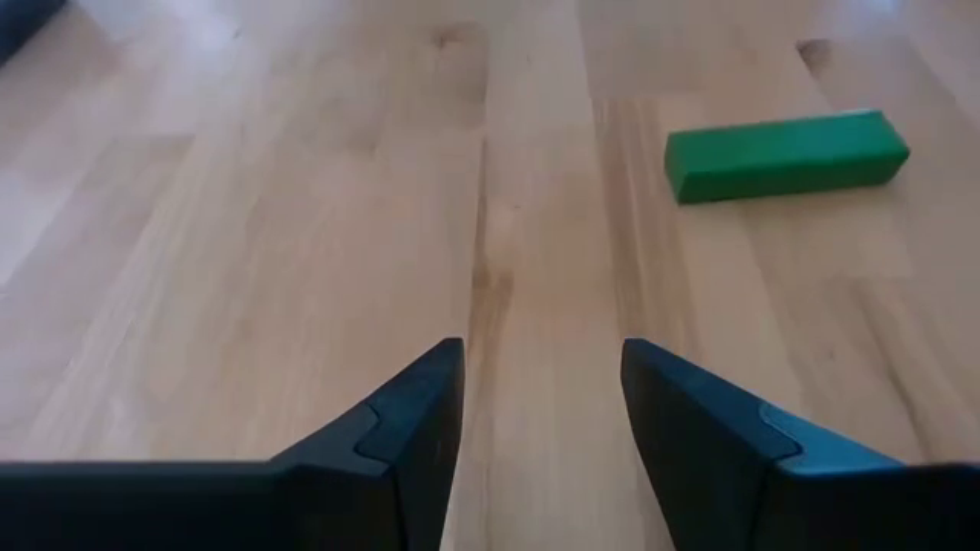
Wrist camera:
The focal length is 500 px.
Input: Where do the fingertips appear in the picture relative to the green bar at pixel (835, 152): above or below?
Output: In the picture, the fingertips are below the green bar at pixel (835, 152).
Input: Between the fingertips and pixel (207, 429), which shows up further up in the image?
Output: The fingertips are further up in the image.
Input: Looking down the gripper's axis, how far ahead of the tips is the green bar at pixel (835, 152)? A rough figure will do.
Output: Along where the gripper points, the separation between its tips and the green bar at pixel (835, 152) is 8 cm.
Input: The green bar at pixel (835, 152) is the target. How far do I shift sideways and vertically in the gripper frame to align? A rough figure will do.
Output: The in-plane displacement from the gripper axis to the green bar at pixel (835, 152) amounts to 11 cm right and 4 cm up.
